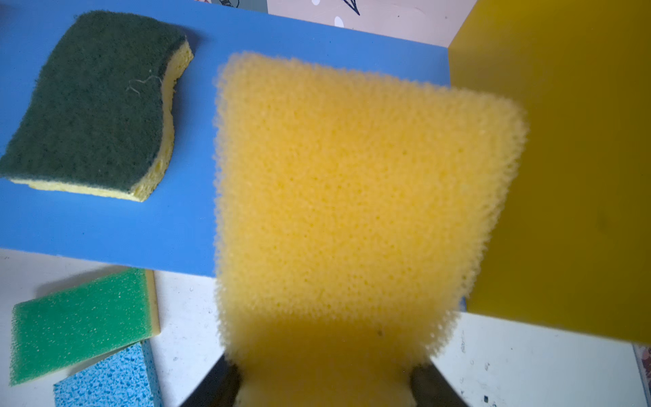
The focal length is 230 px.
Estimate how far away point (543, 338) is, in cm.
27.4
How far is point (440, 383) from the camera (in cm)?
6.3
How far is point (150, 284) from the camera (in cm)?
24.2
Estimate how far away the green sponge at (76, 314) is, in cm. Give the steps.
True size ≈ 6.6 cm
Edges: (69, 289), (90, 358)
Size in the image = √((90 − 69)² + (358 − 289)²) = 72 px
Depth = focal length × true size / size in the image = 230 × 6.6 / 72 = 21.1 cm
